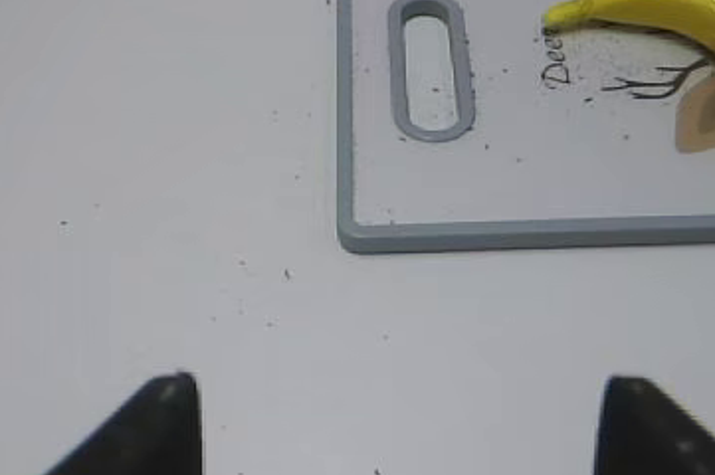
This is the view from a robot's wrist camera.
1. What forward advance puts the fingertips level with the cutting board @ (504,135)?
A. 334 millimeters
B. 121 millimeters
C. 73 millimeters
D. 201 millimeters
A. 334 millimeters
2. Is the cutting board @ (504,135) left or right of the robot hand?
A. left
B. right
B. right
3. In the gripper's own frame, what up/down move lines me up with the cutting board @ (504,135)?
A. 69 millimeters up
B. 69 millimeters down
B. 69 millimeters down
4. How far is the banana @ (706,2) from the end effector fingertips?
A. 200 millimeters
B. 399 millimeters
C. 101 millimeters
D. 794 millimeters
B. 399 millimeters
